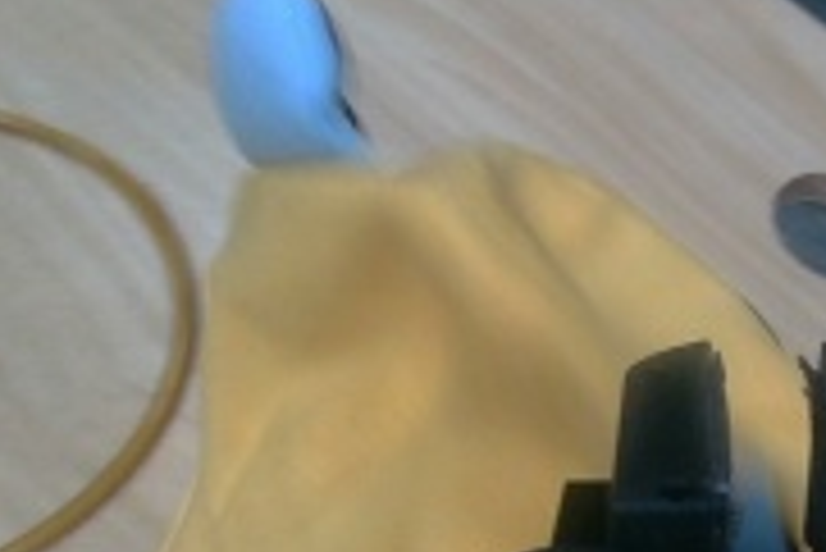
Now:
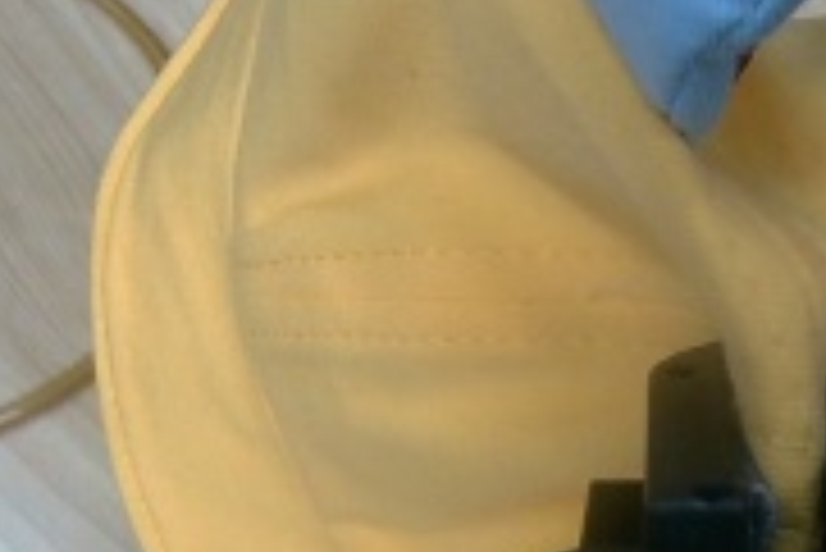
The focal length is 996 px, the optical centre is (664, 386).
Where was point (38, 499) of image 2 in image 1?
out of view
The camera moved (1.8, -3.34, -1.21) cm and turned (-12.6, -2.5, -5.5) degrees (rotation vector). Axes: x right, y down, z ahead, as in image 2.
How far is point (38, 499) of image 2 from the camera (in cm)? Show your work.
Same point in image 1: out of view, so can't triangulate
Depth ≈ 26.4 cm
